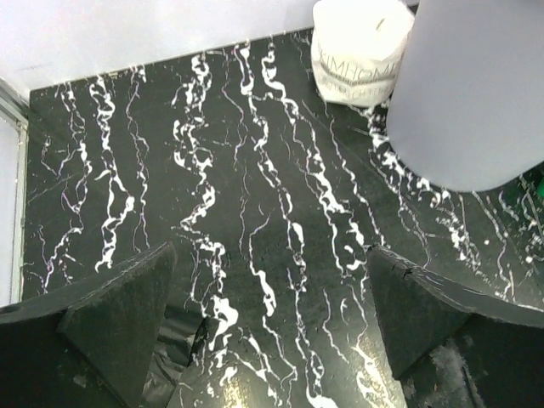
Can you tell if the surface at (55, 91) is more than 120 centimetres away from the camera?
no
Depth comparison between the surface at (153, 106) and the surface at (423, 121): which is farther?
the surface at (153, 106)
Report the point-to-point distance between the surface at (442, 213) and the trash bag near (180, 365). Roughly is fine. Say it as you would aloud.
thirty-six centimetres
Looking at this photo, what's the depth of the trash bag near (180, 365)? Roughly is fine. Say it as you would aloud.
thirty-six centimetres
